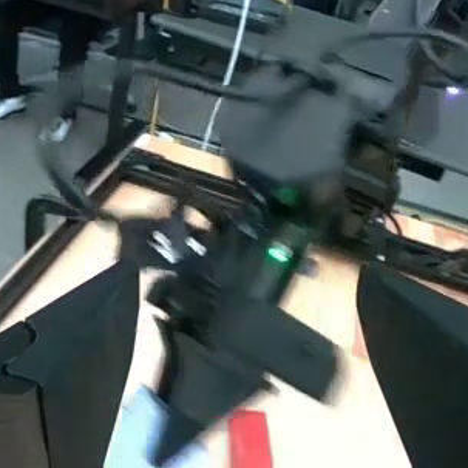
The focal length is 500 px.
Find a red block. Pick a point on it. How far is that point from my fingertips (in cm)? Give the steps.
Where the fingertips would meet: at (247, 282), depth ≈ 11.0 cm
Red block: at (249, 423), depth ≈ 48.5 cm
Forward = object depth − fingertip depth = 48.5 − 11.0 = 37.5 cm
Right of the fingertips ≈ 3.7 cm
Down from the fingertips ≈ 20.4 cm
Straight-line distance = √(forward² + right² + down²) = √(37.5² + 3.7² + 20.4²) = 42.8 cm
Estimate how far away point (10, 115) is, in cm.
273.9
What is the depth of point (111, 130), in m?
2.574
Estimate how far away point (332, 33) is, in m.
1.346
